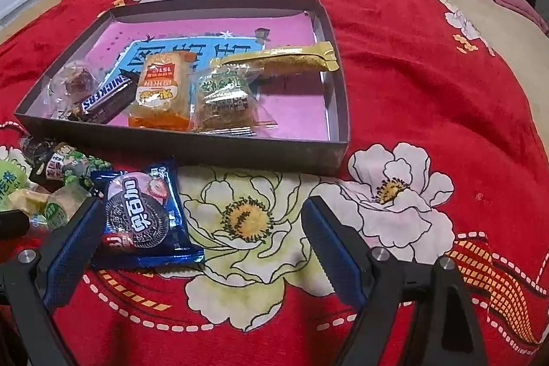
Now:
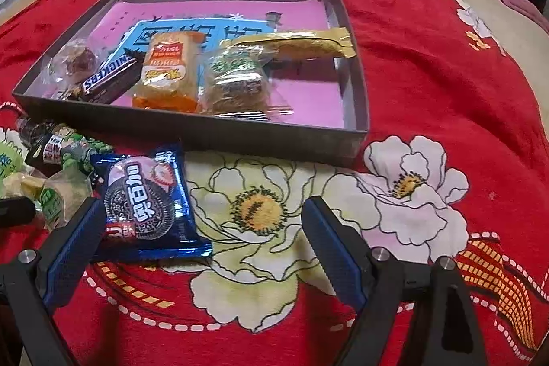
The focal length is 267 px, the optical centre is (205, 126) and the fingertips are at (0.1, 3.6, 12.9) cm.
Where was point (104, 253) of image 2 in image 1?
[106, 262]
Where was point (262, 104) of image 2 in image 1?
[249, 120]
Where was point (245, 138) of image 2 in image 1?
[233, 152]
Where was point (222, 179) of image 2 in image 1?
[212, 191]
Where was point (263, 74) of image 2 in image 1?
[249, 92]
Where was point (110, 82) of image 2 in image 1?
[108, 102]
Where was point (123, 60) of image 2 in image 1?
[119, 81]
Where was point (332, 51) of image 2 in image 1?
[317, 65]
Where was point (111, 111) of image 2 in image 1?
[109, 130]
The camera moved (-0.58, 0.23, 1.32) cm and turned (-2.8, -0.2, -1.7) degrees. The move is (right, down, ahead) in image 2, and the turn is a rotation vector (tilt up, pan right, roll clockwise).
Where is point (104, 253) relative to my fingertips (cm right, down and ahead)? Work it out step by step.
Same point in image 1: (106, 262)
Lens distortion: too large to triangulate
Depth ≈ 13.4 cm
Right of the camera ≈ -5.8 cm
Down from the camera ≈ 7.4 cm
From the fingertips = (right, down, depth) − fingertips = (-5.8, 7.4, 13.4) − (0.1, 3.6, 12.9) = (-5.9, 3.8, 0.5) cm
Between the fingers? no
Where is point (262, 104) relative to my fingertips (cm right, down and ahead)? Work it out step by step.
Same point in image 1: (249, 120)
Lens distortion: small
Corrected for the turn = (249, 120) rotated by (2.8, 0.2, 1.7) degrees = (250, 108)
Shift in x = 250 − 262 = -12 px
Pixels from centre = 250 − 205 = 45 px
Depth = (focal length × move right − pixels from centre × move ahead) ÷ shift = (267 × (-0.58) − 45 × 1.32) ÷ (-12) = (-154.86 − 59.4) ÷ (-12) = -214.26 ÷ (-12) = 17.9 cm
Right of the camera = (x − centre x) × depth ÷ focal length = (262 − 205) × 17.9 ÷ 267 = 3.8 cm
Down from the camera = (y − centre y) × depth ÷ focal length = (104 − 126) × 17.9 ÷ 267 = -1.5 cm
From the fingertips = (right, down, depth) − fingertips = (3.8, -1.5, 17.9) − (0.1, 3.6, 12.9) = (3.7, -5.1, 5.0) cm
Between the fingers? no
